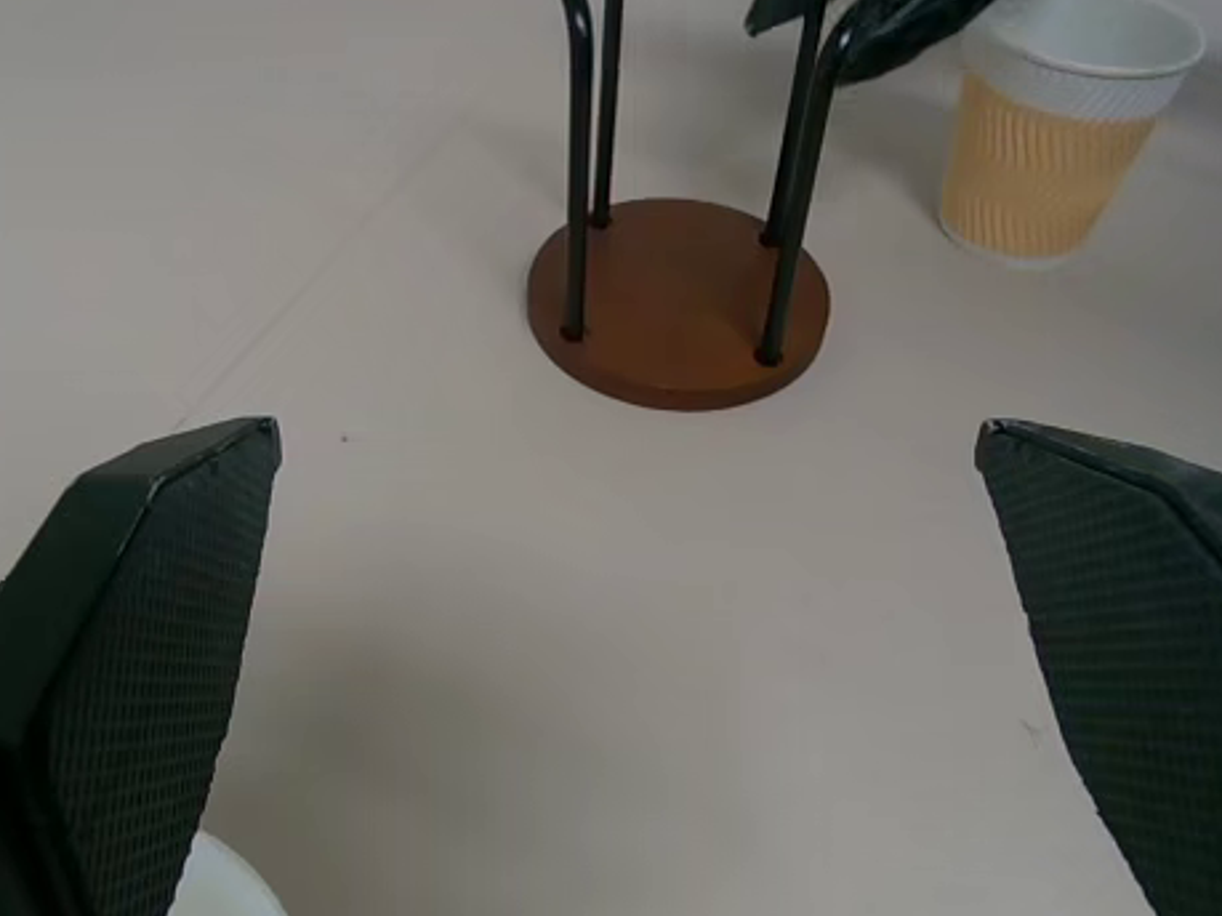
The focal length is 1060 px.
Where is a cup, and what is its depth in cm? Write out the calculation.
Location: (1039, 94)
Opposite edges: (968, 63), (1130, 165)
Apparent size = sqrt((1130 - 968)^2 + (165 - 63)^2) = 191 px
Actual size ≈ 6.3 cm
Distance = focal length * actual size / apparent size = 1060 * 6.3 / 191 = 35.0 cm
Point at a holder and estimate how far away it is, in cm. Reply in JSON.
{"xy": [709, 299], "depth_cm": 35.8}
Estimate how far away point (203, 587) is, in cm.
8.2
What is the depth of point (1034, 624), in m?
0.095
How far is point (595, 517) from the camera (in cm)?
30.2
